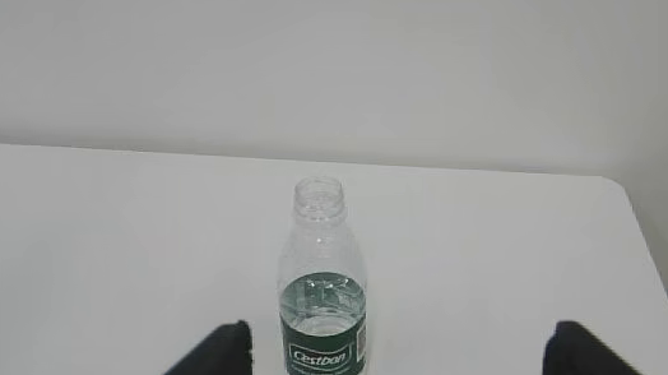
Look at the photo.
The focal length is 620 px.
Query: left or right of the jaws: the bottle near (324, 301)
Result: left
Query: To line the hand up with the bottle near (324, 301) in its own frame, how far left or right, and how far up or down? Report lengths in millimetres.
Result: left by 40 / down by 135
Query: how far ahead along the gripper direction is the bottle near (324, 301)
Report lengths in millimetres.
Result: 230
